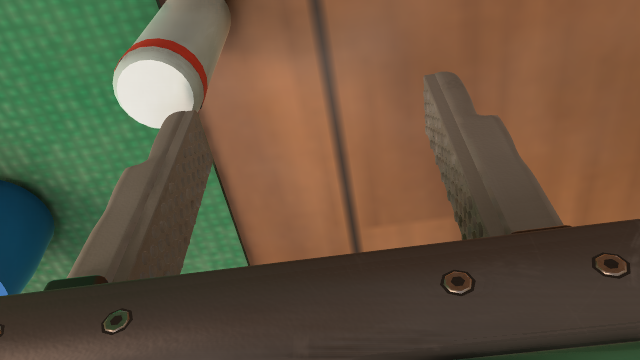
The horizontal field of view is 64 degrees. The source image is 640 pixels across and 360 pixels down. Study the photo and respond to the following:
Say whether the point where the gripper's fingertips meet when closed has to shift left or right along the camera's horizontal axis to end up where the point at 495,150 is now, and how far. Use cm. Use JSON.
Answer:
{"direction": "right", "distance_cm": 4.3}

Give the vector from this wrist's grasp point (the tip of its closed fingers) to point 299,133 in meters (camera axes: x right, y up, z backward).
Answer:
(-0.009, 0.006, -0.110)

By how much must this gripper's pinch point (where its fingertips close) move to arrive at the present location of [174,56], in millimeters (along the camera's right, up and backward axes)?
(-45, 21, -3)

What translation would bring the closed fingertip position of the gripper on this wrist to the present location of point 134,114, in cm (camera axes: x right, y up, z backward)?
(-6.2, 0.3, -1.2)

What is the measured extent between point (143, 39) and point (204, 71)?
2.3 cm

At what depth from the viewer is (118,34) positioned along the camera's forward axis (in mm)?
237

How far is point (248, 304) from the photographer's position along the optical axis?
75 millimetres

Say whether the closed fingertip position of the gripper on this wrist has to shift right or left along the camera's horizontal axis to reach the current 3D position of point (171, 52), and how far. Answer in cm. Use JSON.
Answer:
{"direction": "left", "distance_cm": 4.7}

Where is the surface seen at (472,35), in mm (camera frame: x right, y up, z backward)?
(73, 69, -243)

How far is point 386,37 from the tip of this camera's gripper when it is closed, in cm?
9.9

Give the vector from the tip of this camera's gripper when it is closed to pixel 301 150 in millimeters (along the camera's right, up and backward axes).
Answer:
(-8, -3, -117)

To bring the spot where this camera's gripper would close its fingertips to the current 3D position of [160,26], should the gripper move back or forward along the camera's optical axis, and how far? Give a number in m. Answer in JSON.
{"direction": "forward", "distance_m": 0.020}

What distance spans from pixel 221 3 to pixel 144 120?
0.255 feet

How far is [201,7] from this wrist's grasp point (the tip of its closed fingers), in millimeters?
81

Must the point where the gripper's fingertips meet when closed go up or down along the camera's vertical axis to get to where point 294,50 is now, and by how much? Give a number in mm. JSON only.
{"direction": "up", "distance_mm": 43}

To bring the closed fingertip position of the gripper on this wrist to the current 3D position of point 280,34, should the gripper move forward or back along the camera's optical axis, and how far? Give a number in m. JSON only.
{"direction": "forward", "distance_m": 0.078}

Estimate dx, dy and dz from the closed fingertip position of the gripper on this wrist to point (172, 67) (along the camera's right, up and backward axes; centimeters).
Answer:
(-4.6, 1.7, -0.2)

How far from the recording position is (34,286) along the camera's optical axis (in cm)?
33.6

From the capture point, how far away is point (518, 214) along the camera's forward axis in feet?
0.322

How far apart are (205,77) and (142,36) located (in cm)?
2.7
